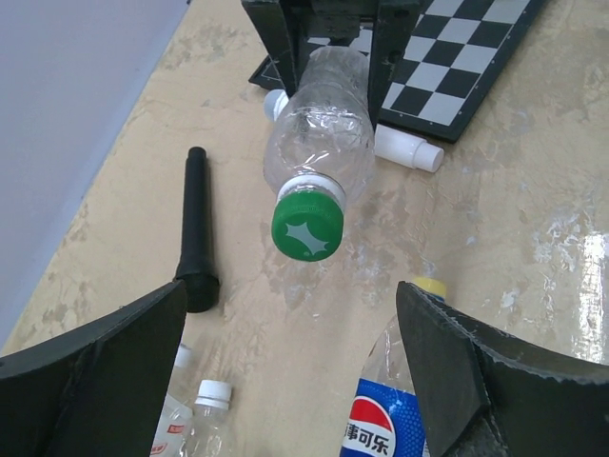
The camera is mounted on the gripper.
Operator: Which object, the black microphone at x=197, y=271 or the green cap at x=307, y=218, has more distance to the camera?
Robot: The black microphone is further.
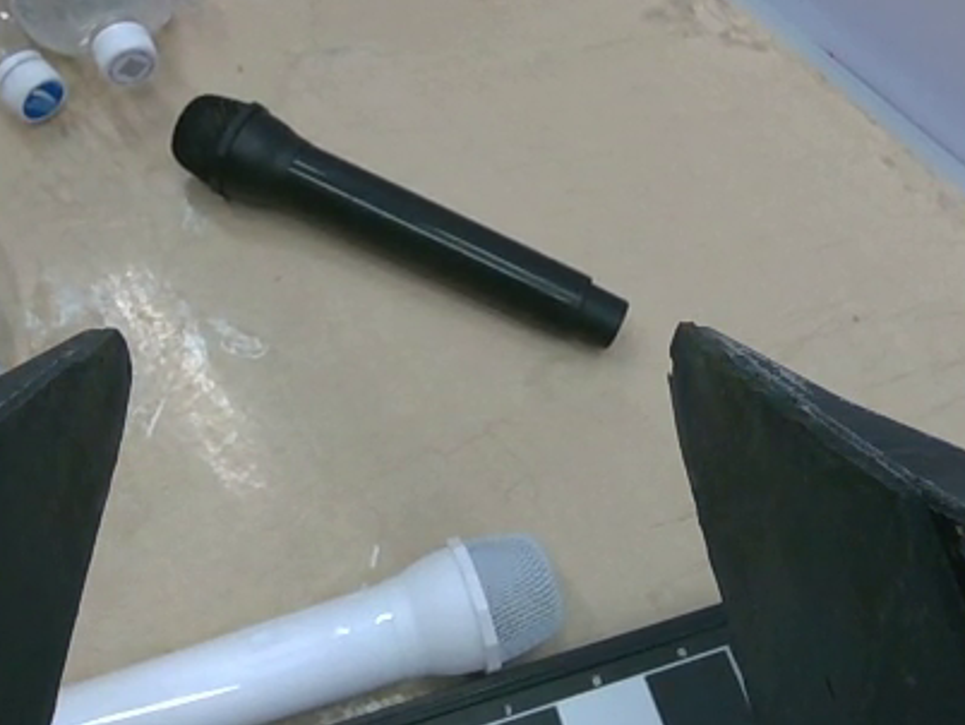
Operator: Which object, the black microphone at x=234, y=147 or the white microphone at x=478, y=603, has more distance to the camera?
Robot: The black microphone is further.
